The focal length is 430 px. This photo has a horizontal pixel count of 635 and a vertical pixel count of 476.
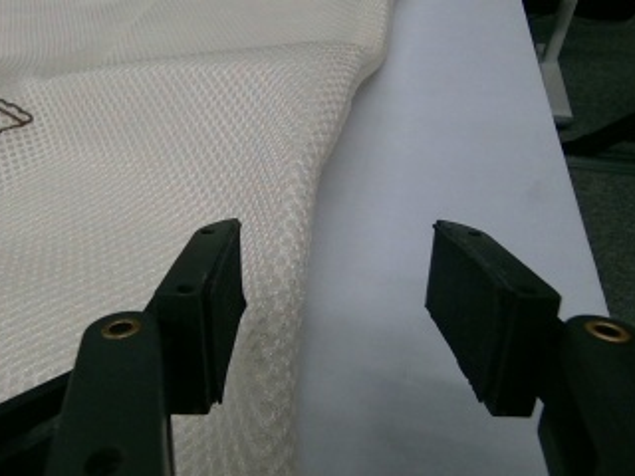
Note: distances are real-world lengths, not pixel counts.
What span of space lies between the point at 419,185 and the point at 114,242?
124mm

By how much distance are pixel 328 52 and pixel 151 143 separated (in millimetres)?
90

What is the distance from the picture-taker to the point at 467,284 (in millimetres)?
85

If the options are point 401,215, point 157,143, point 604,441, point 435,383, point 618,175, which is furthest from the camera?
point 618,175

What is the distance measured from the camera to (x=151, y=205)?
0.588 ft

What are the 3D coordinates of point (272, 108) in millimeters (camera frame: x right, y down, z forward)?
(-19, -54, 180)

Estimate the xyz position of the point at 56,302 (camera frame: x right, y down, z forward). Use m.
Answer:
(-0.093, 0.023, 0.149)

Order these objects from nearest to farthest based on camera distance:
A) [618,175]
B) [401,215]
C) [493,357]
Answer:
[493,357] → [401,215] → [618,175]

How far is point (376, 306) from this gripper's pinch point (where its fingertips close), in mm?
35

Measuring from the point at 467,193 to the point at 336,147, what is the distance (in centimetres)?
6.0

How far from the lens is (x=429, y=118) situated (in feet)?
0.673

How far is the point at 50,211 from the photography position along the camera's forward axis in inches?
7.13

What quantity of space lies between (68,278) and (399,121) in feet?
0.513

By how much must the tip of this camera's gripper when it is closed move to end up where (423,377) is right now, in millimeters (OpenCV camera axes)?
(26, 34, 12)

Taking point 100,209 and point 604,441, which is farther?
point 100,209

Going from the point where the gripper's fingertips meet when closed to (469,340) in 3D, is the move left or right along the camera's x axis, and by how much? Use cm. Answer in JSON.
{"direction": "right", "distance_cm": 2.5}

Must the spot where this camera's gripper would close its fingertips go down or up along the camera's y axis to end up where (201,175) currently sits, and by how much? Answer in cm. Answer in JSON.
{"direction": "up", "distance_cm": 3.3}

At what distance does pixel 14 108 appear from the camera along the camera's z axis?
20.8 centimetres

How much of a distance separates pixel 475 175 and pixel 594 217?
3.230 ft

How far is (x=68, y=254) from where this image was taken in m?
0.164

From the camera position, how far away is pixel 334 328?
13.6cm

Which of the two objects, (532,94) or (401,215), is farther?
(532,94)

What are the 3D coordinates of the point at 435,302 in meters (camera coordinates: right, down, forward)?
(0.026, 0.014, 0.098)

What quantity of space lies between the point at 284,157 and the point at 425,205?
0.057 m

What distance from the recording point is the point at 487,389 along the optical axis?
78 mm

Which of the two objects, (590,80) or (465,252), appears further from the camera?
(590,80)

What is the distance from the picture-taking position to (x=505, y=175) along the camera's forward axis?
0.176 meters
